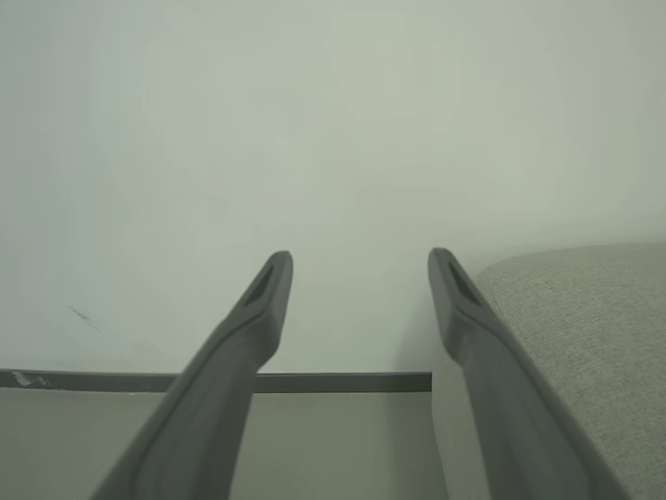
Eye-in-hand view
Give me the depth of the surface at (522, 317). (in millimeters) 264 mm
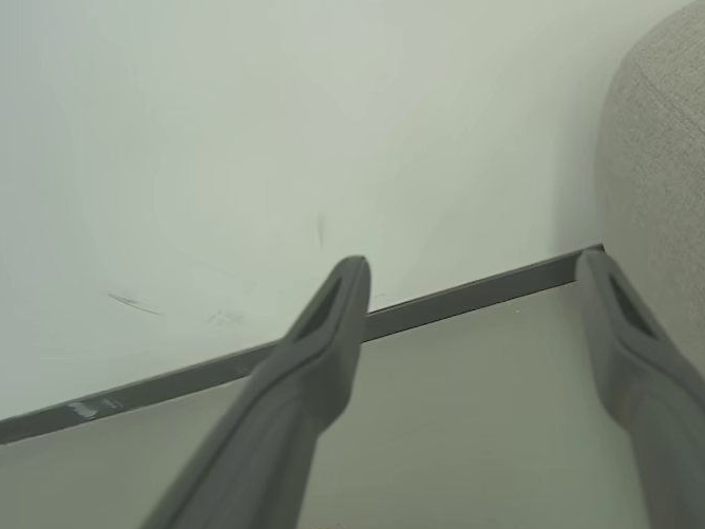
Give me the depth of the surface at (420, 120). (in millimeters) 473 mm
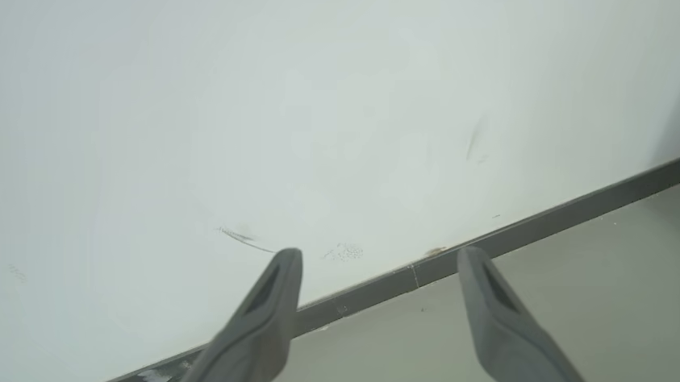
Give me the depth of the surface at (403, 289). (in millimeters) 482 mm
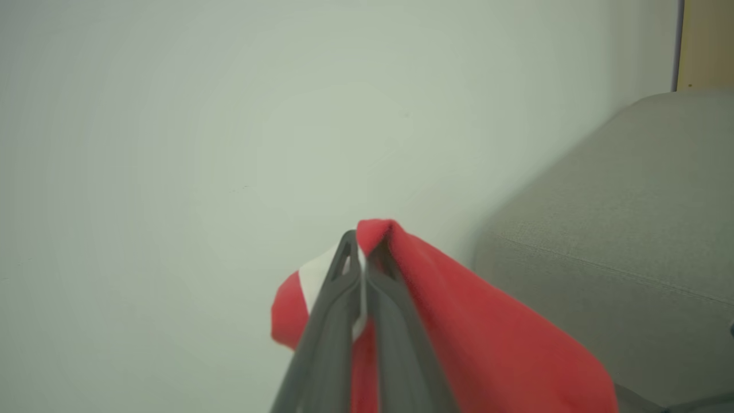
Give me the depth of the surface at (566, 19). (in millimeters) 698 mm
